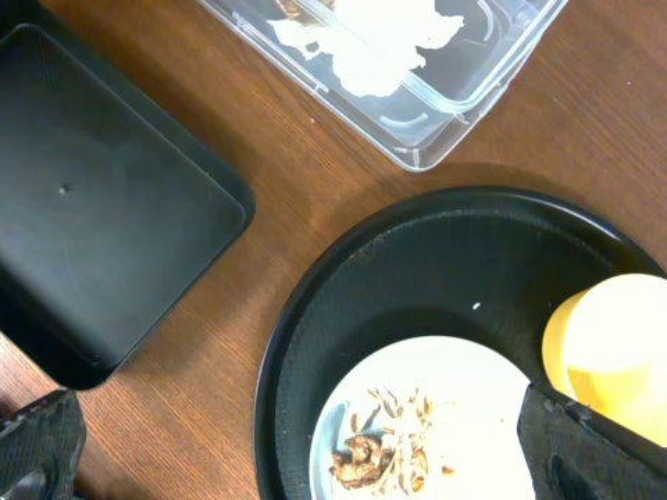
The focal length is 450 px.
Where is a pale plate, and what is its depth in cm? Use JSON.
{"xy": [466, 375], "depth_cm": 34.6}
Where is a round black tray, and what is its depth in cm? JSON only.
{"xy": [463, 263], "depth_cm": 36.5}
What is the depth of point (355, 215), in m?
0.367
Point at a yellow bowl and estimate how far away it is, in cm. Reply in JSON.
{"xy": [632, 349], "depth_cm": 35.3}
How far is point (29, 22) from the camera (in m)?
0.361
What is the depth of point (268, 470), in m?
0.329
